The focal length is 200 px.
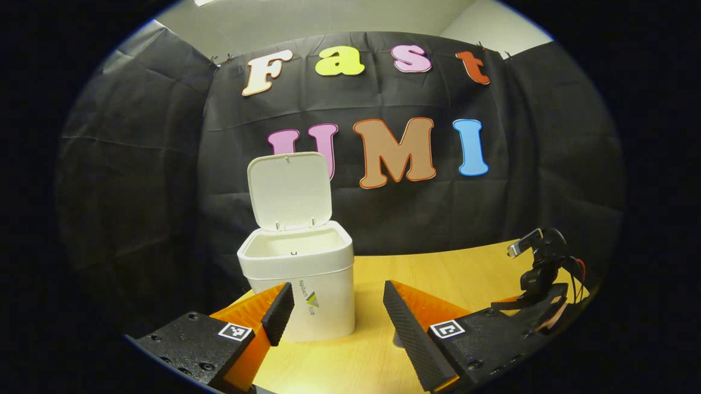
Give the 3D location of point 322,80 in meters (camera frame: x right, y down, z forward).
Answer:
(-0.115, -0.599, 0.708)

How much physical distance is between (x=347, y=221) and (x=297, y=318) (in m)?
0.554

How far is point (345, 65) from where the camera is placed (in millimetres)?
691

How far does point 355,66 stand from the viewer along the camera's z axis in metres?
0.689

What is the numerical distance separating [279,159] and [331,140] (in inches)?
15.14

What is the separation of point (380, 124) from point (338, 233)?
1.721ft

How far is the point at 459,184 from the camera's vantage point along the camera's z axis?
2.414 feet

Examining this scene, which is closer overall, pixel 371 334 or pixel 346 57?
pixel 371 334

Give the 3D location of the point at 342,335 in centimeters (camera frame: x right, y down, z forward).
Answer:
(-1.2, 36.3, 33.1)

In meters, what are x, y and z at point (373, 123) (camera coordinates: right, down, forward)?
(0.092, -0.324, 0.696)

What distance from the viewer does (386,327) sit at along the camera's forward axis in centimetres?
35.6

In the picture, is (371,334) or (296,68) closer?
(371,334)

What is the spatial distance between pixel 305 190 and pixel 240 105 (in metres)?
0.733

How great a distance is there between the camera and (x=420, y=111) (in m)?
0.697

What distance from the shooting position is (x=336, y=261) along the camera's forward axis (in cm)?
29.7

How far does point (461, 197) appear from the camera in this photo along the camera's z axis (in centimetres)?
74.5

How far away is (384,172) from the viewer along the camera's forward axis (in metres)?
0.761

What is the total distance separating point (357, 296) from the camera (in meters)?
0.508

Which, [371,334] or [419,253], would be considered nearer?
[371,334]

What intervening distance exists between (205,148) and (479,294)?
1.330m

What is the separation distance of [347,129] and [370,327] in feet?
2.535
